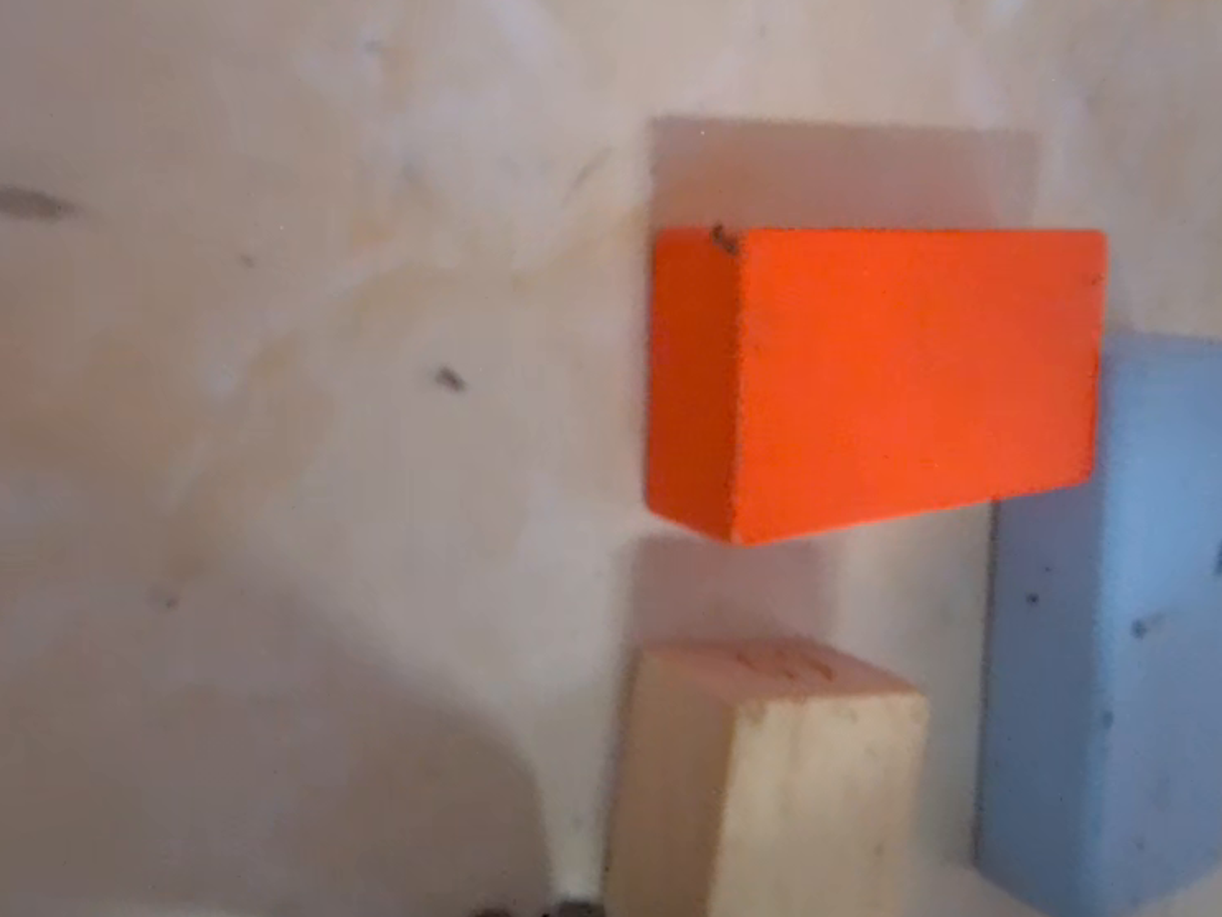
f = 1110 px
Which is nearest the camera out of the matte light blue block at pixel x=1122, y=561 and the grainy wooden block at pixel x=769, y=739?

grainy wooden block

Ignore everything else; how wide is the orange block at pixel x=868, y=368 (inches)? Number only.

0.9

Quick one: depth of the orange block at pixel x=868, y=368 (inches)? Number only.

3.8

